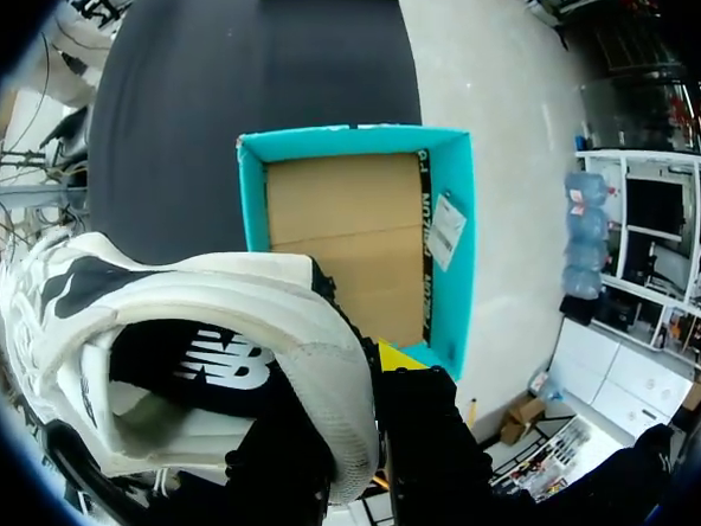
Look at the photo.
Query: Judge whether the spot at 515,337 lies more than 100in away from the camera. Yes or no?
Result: No.
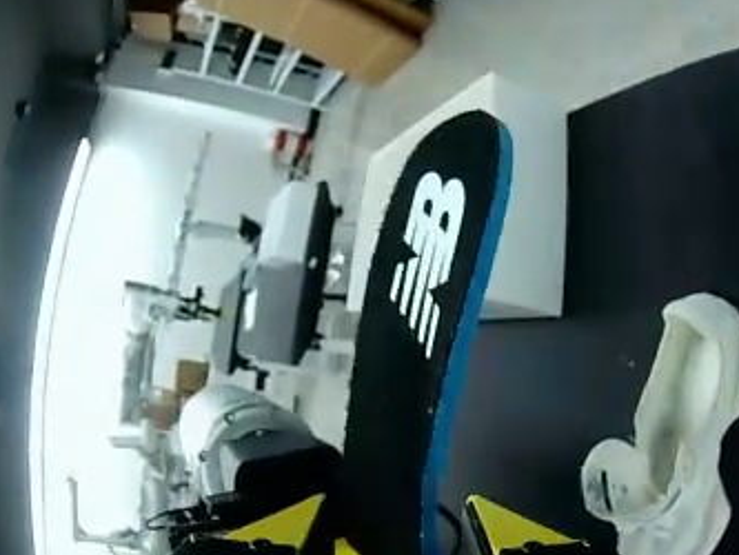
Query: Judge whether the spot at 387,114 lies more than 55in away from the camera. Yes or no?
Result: Yes.
